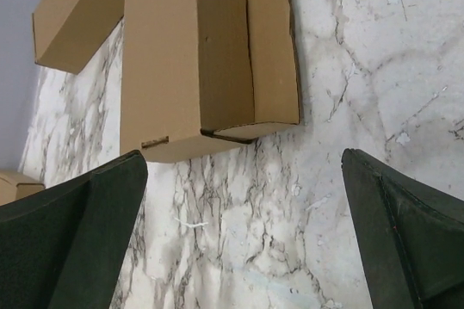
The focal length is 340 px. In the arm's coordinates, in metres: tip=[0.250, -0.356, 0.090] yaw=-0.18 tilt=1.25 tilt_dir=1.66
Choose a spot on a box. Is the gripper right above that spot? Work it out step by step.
Box: at (80, 8)
Where the gripper would land: (325, 171)
Error right in the image ~ -0.258 m
Error up in the image ~ 0.194 m
Image right, in the arm's axes = (cos(yaw), sin(yaw)) = (cos(-0.18), sin(-0.18)) = (0.984, -0.179)
Image up, in the arm's axes = (-sin(yaw), cos(yaw)) = (0.179, 0.984)
Move = error right * image right + error up * image up = -0.258 * (0.984, -0.179) + 0.194 * (0.179, 0.984) = (-0.219, 0.237) m
Target = tip + move = (0.250, -0.356) + (-0.219, 0.237) = (0.031, -0.119) m
Distance to move = sqrt((-0.219)**2 + 0.237**2) = 0.323 m
Lined up (within 0.02 m)? 0.323 >= 0.02, so no
